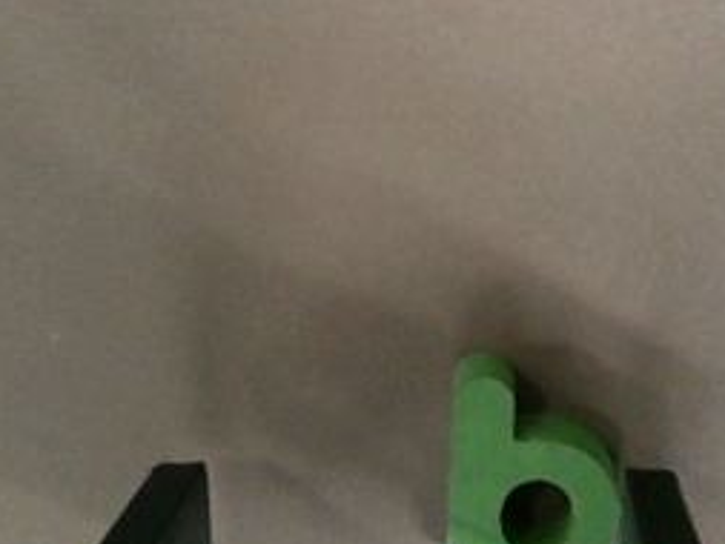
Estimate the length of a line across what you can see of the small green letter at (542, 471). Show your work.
Actual span: about 2.3 cm
Opposite edges: (449, 468), (616, 475)
Span in pixels = sqrt((616 - 449)^2 + (475 - 468)^2) = 167 px
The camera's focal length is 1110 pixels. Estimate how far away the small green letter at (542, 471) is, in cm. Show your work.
Depth = focal length * actual span / span in pixels = 1110 * 2.3 / 167 = 15.3 cm
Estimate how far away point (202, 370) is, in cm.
15.8
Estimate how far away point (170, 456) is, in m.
0.162
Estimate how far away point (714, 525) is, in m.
0.161
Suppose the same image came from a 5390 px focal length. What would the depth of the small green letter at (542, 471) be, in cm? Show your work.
Depth = focal length * actual span / span in pixels = 5390 * 2.3 / 167 = 74.2 cm
